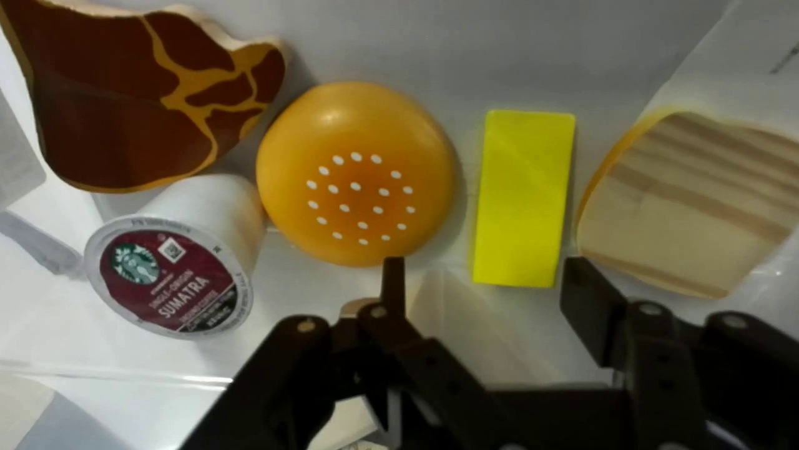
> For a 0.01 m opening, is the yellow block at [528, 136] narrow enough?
No.
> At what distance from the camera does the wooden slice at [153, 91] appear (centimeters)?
14.6 cm.
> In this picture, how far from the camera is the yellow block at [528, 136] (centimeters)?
15.4 cm.
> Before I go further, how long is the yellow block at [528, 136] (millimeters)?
62 mm.
